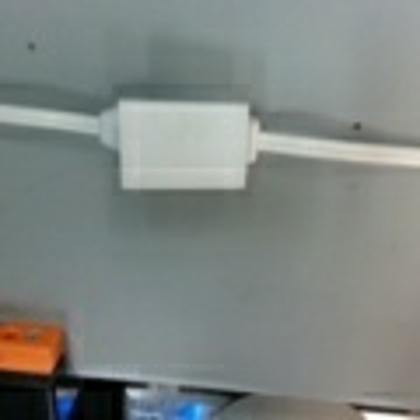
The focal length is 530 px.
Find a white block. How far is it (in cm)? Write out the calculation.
Position in the image: (162, 145)
Edges: (120, 145), (246, 145)
Apparent size = 246 - 120 = 126 px
Actual size ≈ 4.3 cm
Depth = focal length · actual size / apparent size = 530 · 4.3 / 126 = 18.1 cm
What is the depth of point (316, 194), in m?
0.213
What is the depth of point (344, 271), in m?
0.226
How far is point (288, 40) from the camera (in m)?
0.191
